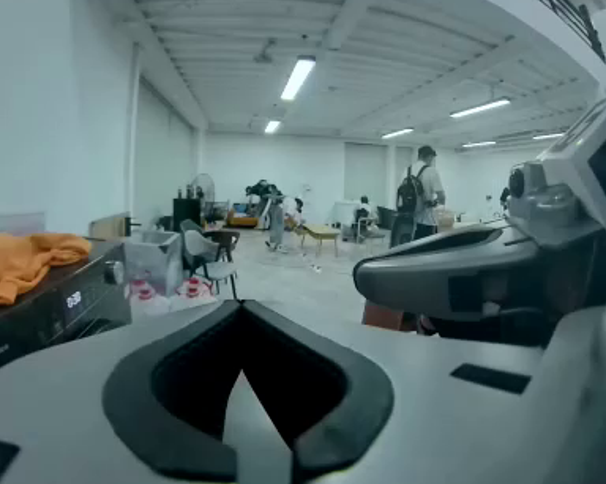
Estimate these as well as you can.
**Question:** Tell me how far into the scene the dial near [114, 271] sits, measured from the camera. Measure in centimeters.
**Answer:** 52cm

**Question:** Tell me how far into the scene point [63, 117] sits, measured from the camera. Measure in centimeters.
**Answer:** 81cm

**Question:** Tell me how far into the scene point [201, 51] sits, measured from the camera. Measure in centimeters.
**Answer:** 199cm

